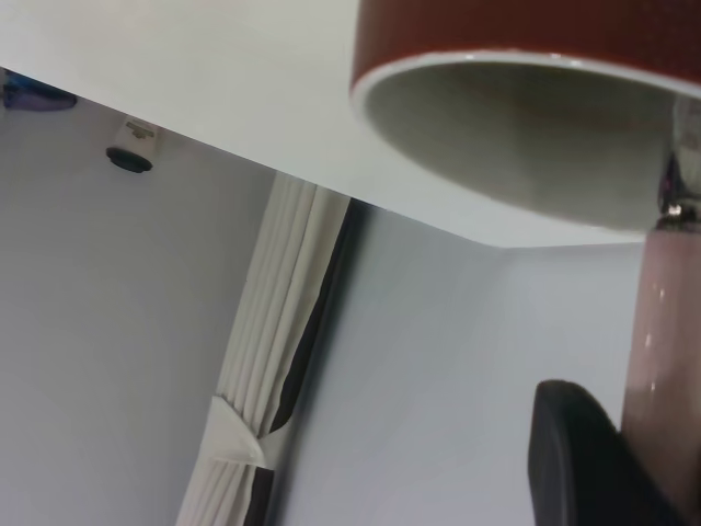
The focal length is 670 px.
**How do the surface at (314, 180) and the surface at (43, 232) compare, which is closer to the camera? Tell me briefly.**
The surface at (314, 180) is closest.

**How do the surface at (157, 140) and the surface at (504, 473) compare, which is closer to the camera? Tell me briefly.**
The surface at (504, 473) is closest.

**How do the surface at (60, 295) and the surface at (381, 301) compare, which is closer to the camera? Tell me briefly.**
The surface at (381, 301) is closest.

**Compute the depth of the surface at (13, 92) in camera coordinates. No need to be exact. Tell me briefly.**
I'd estimate 1.3 m.

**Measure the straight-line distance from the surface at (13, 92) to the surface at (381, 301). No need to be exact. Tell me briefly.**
Just about 0.8 m.

